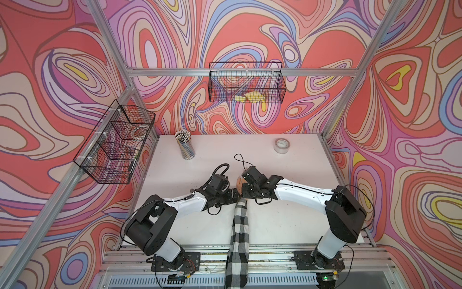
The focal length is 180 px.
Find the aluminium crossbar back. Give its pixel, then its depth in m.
(130, 72), 0.895 m
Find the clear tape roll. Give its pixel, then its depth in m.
(281, 145), 1.162 m
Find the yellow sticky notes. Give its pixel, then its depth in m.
(255, 96), 0.931 m
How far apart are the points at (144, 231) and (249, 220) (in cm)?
53.1
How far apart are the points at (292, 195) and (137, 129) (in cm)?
78.2
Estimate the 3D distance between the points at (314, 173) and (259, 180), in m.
0.51
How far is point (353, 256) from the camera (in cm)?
69.7
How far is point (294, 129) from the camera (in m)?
1.25
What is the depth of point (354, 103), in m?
0.99
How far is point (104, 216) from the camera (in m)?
0.77
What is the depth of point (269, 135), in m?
1.25
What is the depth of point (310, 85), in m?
1.00
